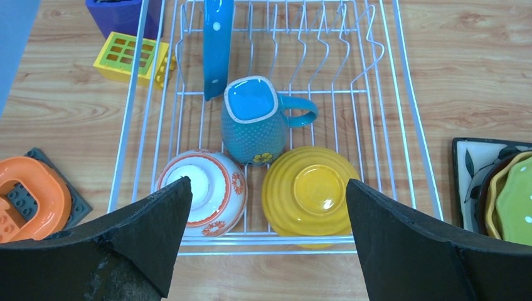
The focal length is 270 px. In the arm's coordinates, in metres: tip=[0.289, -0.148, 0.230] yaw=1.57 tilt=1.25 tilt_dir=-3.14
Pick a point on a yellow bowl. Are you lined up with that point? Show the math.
Yellow bowl: pixel (494, 226)
Where the gripper would land if lowered straight down: (269, 221)
Offset right in the picture ≈ 0.254 m
Offset up in the picture ≈ -0.006 m
Picture right, in the arm's axes = (cos(yaw), sin(yaw)) = (cos(1.57), sin(1.57)) = (0.001, 1.000)
Picture up, in the arm's axes = (-sin(yaw), cos(yaw)) = (-1.000, 0.001)
Move = offset right × picture right + offset up × picture up = 0.254 × (0.001, 1.000) + (-0.006) × (-1.000, 0.001) = (0.006, 0.254) m
Goal = tip + move = (0.289, -0.148) + (0.006, 0.254) = (0.295, 0.106) m
Distance to move = √(0.006² + 0.254²) = 0.254 m
Lined up (within 0.02 m)? 0.254 ≥ 0.02, so no
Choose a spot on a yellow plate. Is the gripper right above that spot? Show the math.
Yellow plate: pixel (309, 175)
Where the gripper would land if lowered straight down: (269, 221)
Offset right in the picture ≈ 0.043 m
Offset up in the picture ≈ 0.044 m
Picture right, in the arm's axes = (cos(yaw), sin(yaw)) = (cos(1.57), sin(1.57)) = (0.001, 1.000)
Picture up, in the arm's axes = (-sin(yaw), cos(yaw)) = (-1.000, 0.001)
Move = offset right × picture right + offset up × picture up = 0.043 × (0.001, 1.000) + 0.044 × (-1.000, 0.001) = (-0.044, 0.043) m
Goal = tip + move = (0.289, -0.148) + (-0.044, 0.043) = (0.245, -0.105) m
Distance to move = √((-0.044)² + 0.043²) = 0.062 m
Lined up (within 0.02 m)? 0.062 ≥ 0.02, so no
